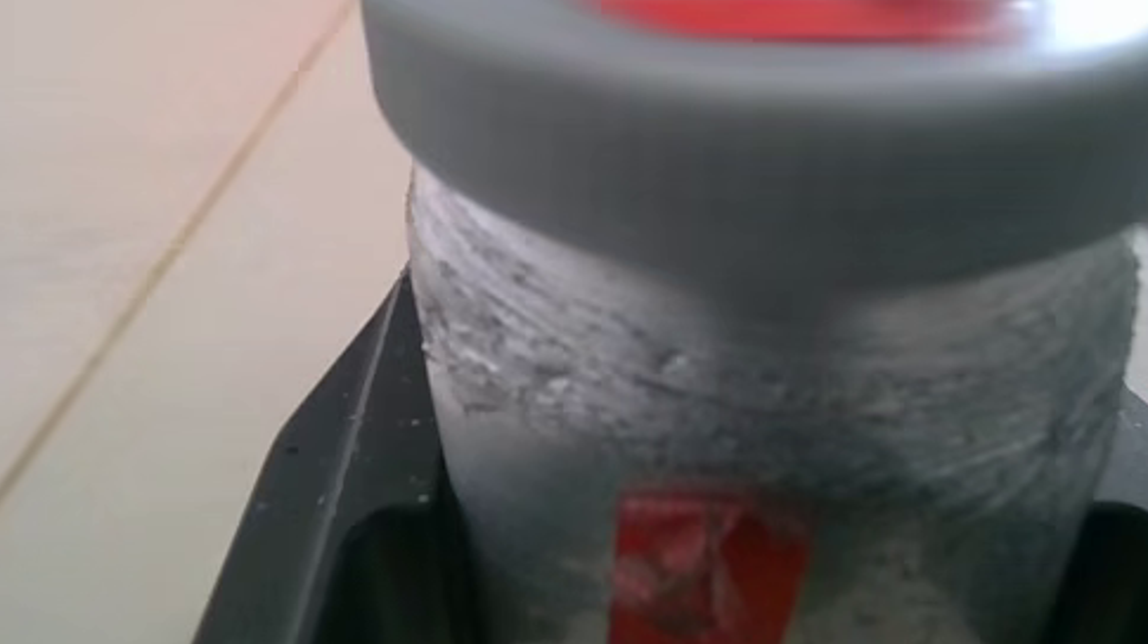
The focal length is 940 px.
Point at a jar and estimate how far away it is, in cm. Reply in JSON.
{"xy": [779, 401], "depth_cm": 5.4}
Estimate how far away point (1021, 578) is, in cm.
5.9
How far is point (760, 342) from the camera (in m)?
0.054
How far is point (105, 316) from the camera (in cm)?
34.8
